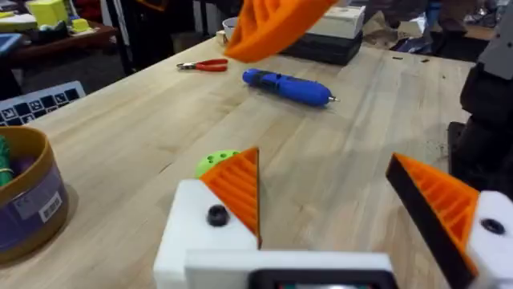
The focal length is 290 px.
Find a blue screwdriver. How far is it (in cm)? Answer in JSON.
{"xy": [303, 91], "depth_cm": 58.1}
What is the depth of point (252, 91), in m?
0.658
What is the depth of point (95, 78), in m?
3.019
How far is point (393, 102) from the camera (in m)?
0.607
